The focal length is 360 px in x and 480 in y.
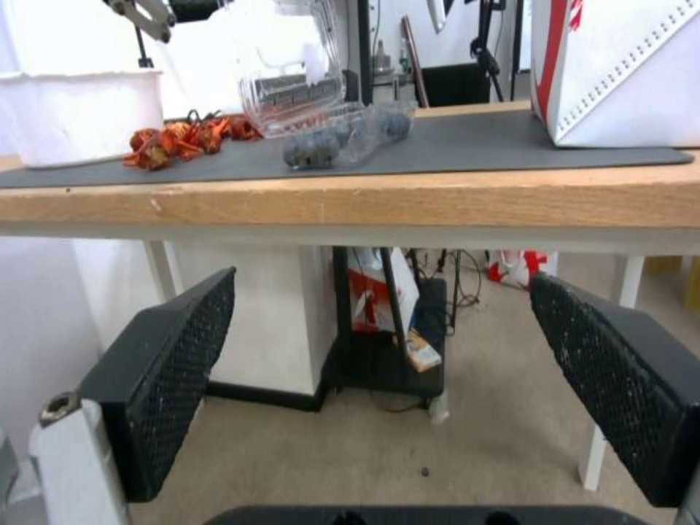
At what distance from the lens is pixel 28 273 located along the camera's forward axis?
115.7 cm

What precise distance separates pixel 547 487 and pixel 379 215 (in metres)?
0.996

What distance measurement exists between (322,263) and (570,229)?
3.538ft

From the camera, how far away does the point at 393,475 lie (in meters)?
1.023

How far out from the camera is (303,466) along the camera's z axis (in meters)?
1.075

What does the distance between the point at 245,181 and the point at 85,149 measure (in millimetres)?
327

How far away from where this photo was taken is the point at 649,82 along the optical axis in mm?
258

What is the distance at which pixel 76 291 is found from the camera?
1348 millimetres

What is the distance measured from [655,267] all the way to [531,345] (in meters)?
0.981

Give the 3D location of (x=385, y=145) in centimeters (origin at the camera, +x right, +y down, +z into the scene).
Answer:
(3.5, -9.8, 38.5)

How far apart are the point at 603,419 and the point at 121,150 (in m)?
0.599

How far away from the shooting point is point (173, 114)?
1.020 metres

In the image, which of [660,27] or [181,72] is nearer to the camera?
[660,27]

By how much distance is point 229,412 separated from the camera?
1280 millimetres

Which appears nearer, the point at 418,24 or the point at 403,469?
the point at 403,469

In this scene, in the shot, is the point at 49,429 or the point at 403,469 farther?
the point at 403,469

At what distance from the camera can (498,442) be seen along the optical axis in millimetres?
1086

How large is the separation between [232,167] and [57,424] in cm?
32.2

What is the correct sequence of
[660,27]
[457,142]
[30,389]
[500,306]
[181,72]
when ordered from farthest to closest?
[500,306], [30,389], [181,72], [457,142], [660,27]

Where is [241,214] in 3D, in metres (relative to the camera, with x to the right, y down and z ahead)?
(-0.091, -0.032, 0.290)

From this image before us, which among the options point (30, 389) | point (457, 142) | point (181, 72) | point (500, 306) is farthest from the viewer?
point (500, 306)

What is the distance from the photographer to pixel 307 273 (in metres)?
1.151

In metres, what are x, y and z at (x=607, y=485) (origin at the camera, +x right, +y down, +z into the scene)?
(0.677, 0.438, 0.942)
